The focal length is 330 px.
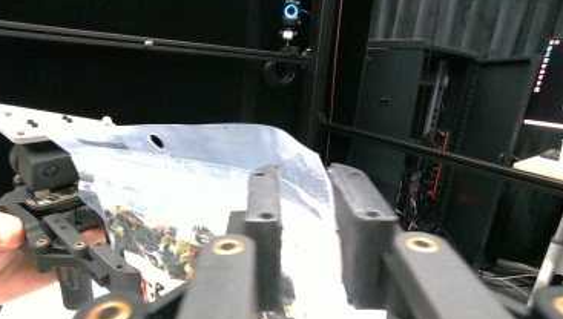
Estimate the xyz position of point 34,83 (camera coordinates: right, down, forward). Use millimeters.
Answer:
(-738, -227, 980)

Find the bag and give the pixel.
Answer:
(204, 186)

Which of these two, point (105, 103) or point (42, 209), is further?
point (105, 103)

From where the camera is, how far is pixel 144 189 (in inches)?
6.90

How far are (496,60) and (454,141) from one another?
498 mm

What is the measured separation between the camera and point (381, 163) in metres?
1.719

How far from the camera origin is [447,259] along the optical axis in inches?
2.53

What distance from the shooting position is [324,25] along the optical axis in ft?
4.985

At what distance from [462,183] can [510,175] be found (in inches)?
38.42

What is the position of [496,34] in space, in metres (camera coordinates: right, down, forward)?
(1.181, -0.688, 1.864)

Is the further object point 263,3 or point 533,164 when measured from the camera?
point 263,3

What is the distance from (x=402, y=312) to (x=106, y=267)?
0.174 meters

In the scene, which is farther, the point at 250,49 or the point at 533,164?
the point at 250,49

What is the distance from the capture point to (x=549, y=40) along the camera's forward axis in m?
1.390

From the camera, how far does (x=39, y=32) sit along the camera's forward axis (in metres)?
0.930

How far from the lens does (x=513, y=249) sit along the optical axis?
1.934 meters

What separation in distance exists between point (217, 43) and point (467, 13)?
1.501 meters

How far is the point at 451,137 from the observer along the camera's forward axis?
198.1cm
